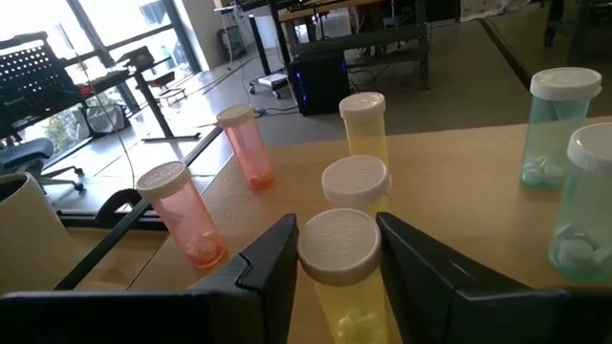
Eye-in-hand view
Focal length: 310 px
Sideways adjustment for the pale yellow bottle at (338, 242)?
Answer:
Roughly 2 millimeters to the left.
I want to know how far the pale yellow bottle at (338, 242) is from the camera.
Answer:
96 millimeters or so.
